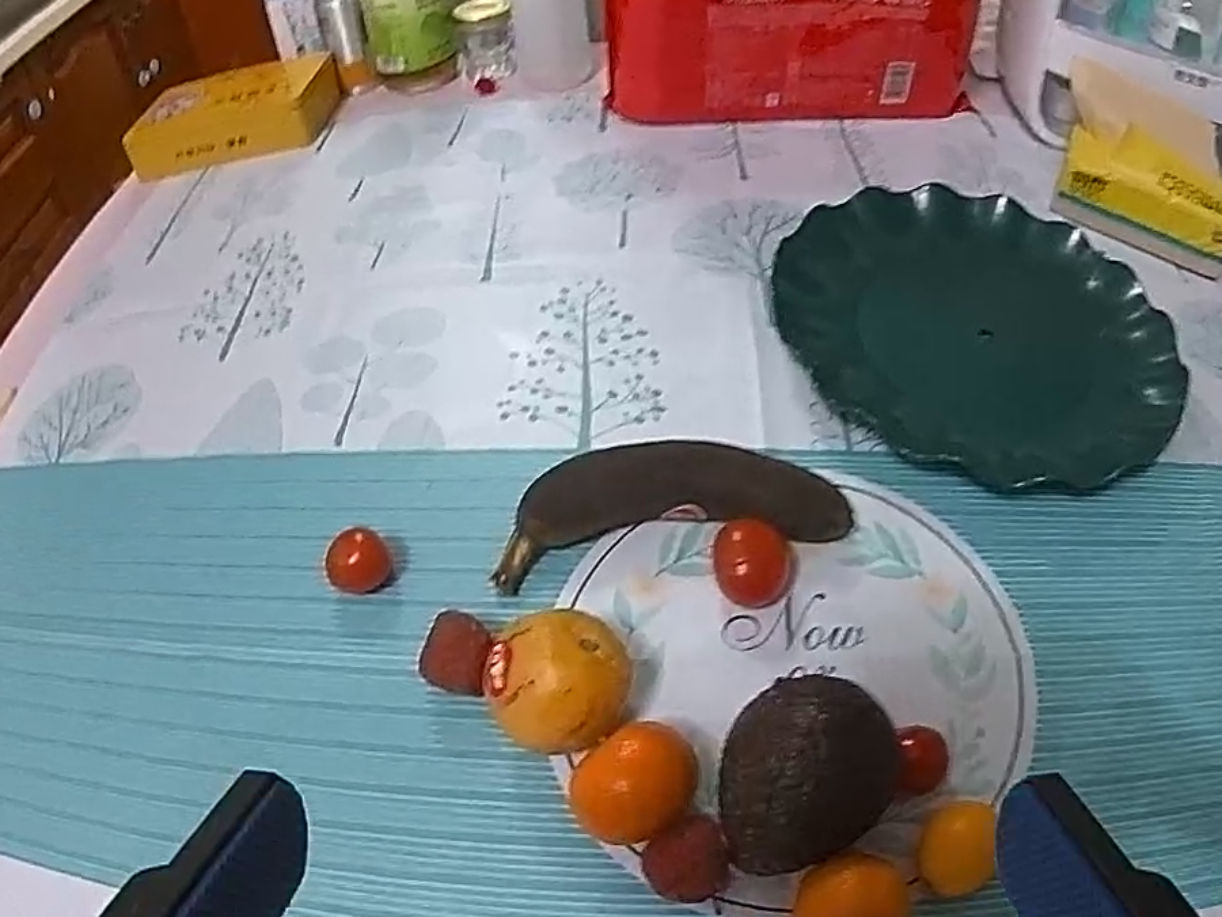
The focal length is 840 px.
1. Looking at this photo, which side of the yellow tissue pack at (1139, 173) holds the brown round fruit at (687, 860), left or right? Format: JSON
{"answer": "left"}
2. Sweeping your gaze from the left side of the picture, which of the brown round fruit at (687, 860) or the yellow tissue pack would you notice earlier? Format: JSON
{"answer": "the brown round fruit"}
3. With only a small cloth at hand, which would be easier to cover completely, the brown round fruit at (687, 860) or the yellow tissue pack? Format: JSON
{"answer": "the brown round fruit"}
